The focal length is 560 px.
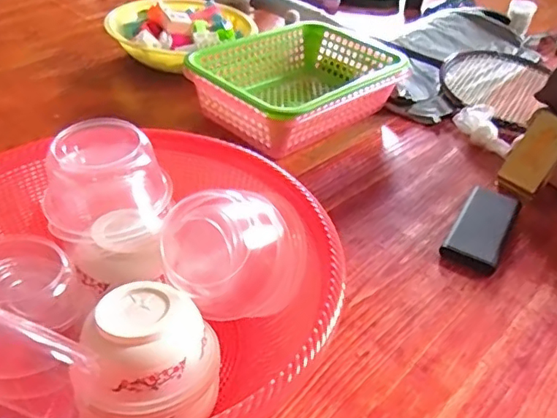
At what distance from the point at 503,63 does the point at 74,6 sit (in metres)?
0.861

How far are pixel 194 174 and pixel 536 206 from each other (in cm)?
45.5

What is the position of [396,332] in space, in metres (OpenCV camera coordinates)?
(0.116, 0.121, 0.552)

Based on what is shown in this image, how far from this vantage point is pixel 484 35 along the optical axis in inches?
44.89

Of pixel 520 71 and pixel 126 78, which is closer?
pixel 126 78

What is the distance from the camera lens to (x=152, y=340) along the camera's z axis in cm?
40.3

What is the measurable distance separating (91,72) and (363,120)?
1.517 feet

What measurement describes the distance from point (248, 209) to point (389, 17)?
3.198ft

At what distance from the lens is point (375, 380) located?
50.6 centimetres

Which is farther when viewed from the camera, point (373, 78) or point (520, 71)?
point (520, 71)

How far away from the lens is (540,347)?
0.551 meters

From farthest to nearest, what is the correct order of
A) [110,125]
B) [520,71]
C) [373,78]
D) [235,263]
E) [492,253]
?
[520,71], [373,78], [492,253], [110,125], [235,263]

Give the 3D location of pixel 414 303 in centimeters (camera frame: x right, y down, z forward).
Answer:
(14.2, 9.9, 58.5)

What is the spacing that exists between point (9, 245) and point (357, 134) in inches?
21.28

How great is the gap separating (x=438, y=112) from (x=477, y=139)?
9.9cm

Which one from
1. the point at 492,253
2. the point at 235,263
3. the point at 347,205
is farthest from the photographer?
the point at 347,205

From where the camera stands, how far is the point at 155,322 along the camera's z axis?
0.412m

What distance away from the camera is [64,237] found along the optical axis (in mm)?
504

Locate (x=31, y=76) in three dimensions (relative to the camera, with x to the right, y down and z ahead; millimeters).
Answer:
(-403, -217, 914)

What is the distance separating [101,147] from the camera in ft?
1.756

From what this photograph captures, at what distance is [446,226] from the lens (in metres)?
0.684

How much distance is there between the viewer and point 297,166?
30.36 inches

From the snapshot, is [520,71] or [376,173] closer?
[376,173]
